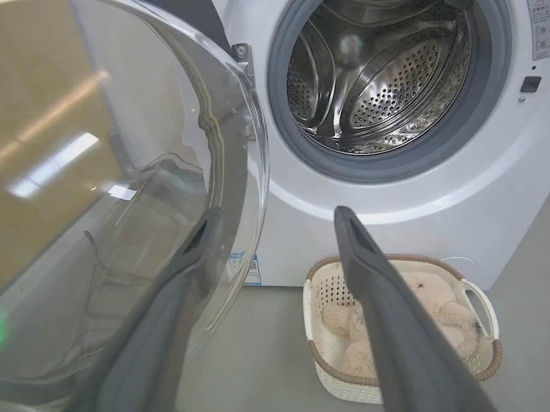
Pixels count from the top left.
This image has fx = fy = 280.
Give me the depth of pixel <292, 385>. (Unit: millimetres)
541 mm
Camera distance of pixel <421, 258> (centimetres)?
56.0 cm
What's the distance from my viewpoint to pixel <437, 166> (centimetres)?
46.7 cm
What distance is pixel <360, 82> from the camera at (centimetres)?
74.6 cm
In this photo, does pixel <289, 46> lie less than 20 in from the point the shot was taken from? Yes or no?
yes
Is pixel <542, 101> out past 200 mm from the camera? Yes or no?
yes
